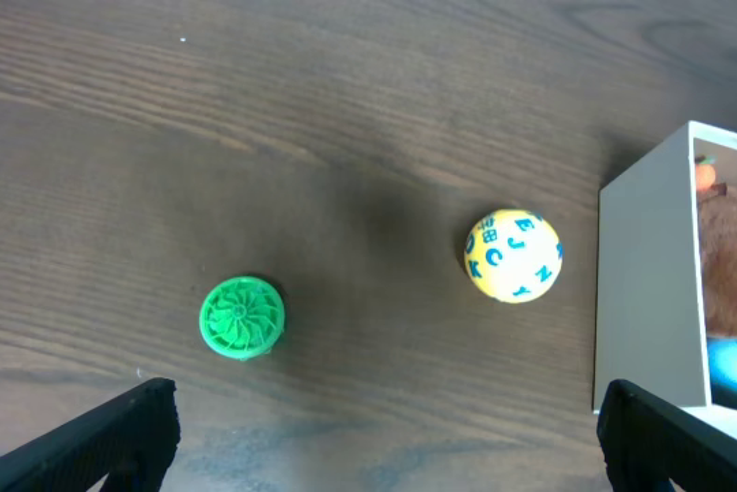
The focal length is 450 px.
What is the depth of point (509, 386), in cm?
31.4
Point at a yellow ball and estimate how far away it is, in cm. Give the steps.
Location: (513, 245)
Edges: (464, 256), (561, 256)
Span in the image = 561 - 464 = 97 px
Real span: about 6.3 cm
Distance from the camera = focal length * real span / span in the image = 450 * 6.3 / 97 = 29.2 cm
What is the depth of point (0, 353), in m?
0.271
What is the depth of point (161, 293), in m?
0.299
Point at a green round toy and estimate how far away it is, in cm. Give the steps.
Location: (244, 309)
Edges: (203, 337), (280, 299)
Span in the image = sqrt((280 - 203)^2 + (337 - 299)^2) = 86 px
Real span: about 5.2 cm
Distance from the camera = focal length * real span / span in the image = 450 * 5.2 / 86 = 27.2 cm
